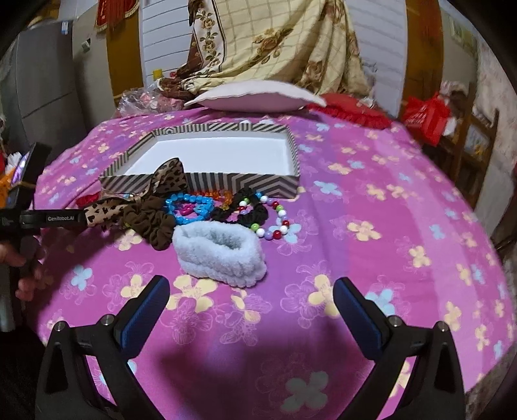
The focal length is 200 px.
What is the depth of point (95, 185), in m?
0.29
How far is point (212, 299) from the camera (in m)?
0.16
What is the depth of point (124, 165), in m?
0.33
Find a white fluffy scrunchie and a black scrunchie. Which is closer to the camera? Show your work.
White fluffy scrunchie: pixel (225, 253), depth ≈ 14.7 cm
Black scrunchie: pixel (259, 215), depth ≈ 22.5 cm
Compare the depths: 14.7 < 22.5
Closer: white fluffy scrunchie
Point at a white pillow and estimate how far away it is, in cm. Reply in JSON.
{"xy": [264, 97], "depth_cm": 50.8}
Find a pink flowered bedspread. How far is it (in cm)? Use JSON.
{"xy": [375, 216], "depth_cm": 24.0}
